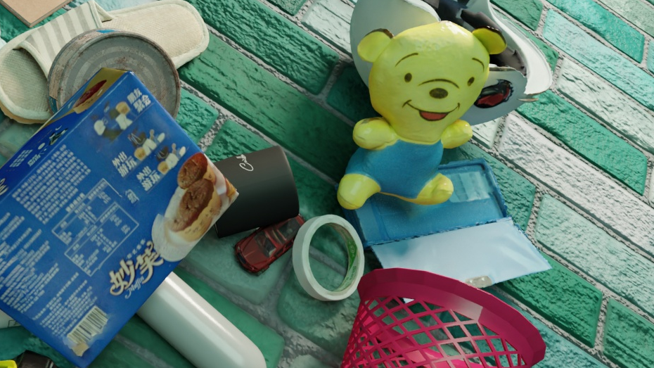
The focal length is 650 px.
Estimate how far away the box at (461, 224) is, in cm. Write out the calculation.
Endpoints: (362, 243), (497, 181)
True size ≈ 18.0 cm
Size in the image = √((497 - 362)² + (243 - 181)²) = 149 px
Distance from the camera = focal length · true size / size in the image = 650 · 18.0 / 149 = 78.5 cm
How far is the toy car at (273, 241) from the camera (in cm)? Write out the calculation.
Endpoints: (239, 263), (304, 221)
True size ≈ 8.5 cm
Size in the image = √((304 - 239)² + (263 - 221)²) = 77 px
Distance from the camera = focal length · true size / size in the image = 650 · 8.5 / 77 = 71.8 cm
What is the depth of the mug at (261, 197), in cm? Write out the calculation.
Endpoints: (215, 224), (299, 203)
True size ≈ 9.3 cm
Size in the image = √((299 - 215)² + (224 - 203)²) = 87 px
Distance from the camera = focal length · true size / size in the image = 650 · 9.3 / 87 = 69.5 cm
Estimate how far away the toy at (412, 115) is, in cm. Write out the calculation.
Endpoints: (423, 24), (423, 205)
True size ≈ 19.7 cm
Size in the image = 205 - 24 = 181 px
Distance from the camera = focal length · true size / size in the image = 650 · 19.7 / 181 = 70.7 cm
